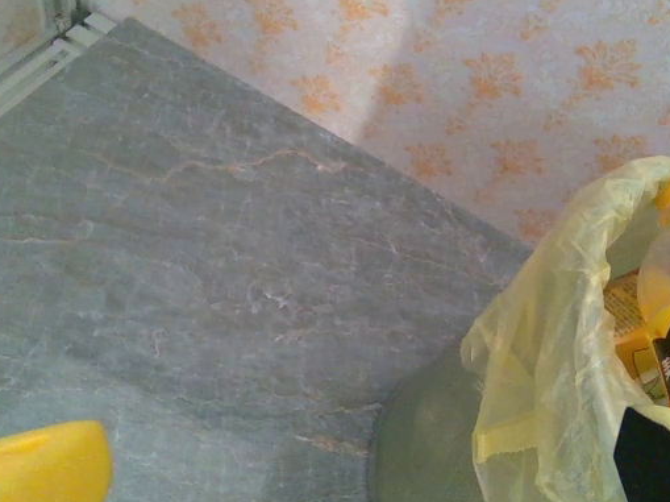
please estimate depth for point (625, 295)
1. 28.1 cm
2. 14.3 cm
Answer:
1
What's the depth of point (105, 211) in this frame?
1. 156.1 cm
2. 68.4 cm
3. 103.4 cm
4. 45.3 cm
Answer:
4
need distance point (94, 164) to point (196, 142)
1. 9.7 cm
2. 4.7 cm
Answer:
1
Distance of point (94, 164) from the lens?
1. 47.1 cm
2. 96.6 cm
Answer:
1
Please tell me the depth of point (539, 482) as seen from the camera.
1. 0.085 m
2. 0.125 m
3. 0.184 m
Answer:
3
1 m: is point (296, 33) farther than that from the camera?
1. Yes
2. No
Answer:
2
